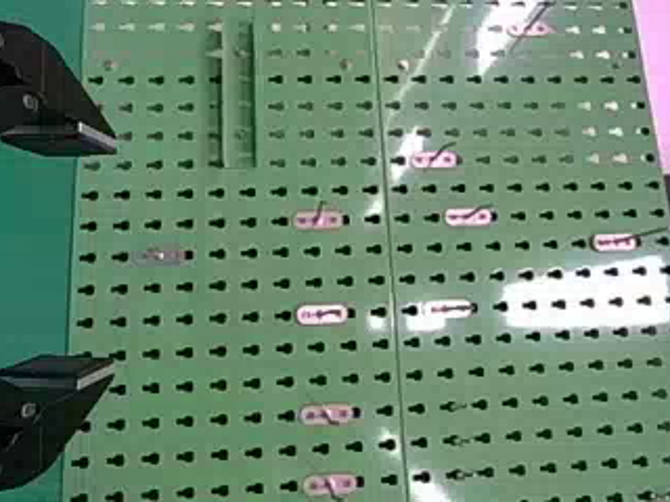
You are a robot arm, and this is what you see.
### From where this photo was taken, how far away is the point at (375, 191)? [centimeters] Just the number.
78.8

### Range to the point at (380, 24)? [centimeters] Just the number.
83.5

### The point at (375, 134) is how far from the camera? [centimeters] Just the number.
79.6

